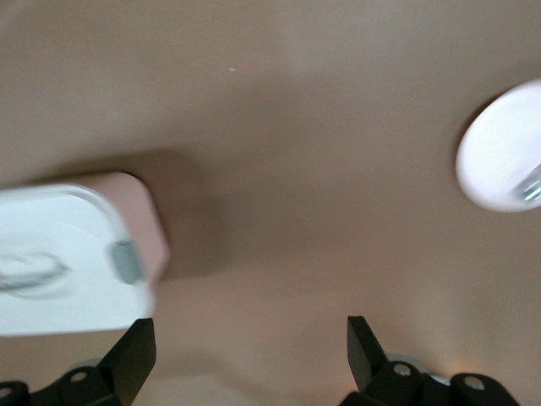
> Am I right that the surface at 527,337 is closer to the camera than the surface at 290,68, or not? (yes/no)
No.
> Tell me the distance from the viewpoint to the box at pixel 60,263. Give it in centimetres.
46.1cm.
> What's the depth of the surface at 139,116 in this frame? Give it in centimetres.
52.3cm.
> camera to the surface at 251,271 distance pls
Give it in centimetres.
62.3cm.
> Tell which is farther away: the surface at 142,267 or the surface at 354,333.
The surface at 142,267.
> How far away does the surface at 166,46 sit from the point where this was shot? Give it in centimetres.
47.7cm.
